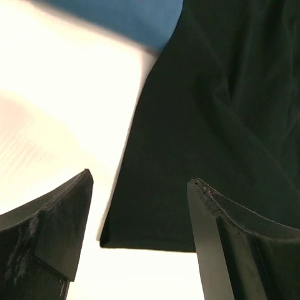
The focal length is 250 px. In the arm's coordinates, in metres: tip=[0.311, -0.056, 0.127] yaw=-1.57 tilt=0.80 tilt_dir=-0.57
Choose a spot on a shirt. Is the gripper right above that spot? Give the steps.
Shirt: pixel (223, 125)
Going straight down, the gripper lands at: (88, 150)
Error right in the picture ≈ 0.158 m
Error up in the picture ≈ 0.018 m
Picture right, in the arm's axes = (cos(yaw), sin(yaw)) = (cos(-1.57), sin(-1.57)) = (0.001, -1.000)
Picture up, in the arm's axes = (-sin(yaw), cos(yaw)) = (1.000, 0.001)
Move = error right × picture right + error up × picture up = 0.158 × (0.001, -1.000) + 0.018 × (1.000, 0.001) = (0.018, -0.158) m
Goal = tip + move = (0.311, -0.056) + (0.018, -0.158) = (0.329, -0.214) m
Distance to move = √(0.018² + (-0.158)²) = 0.159 m
Lined up (within 0.02 m)? 0.159 ≥ 0.02, so no
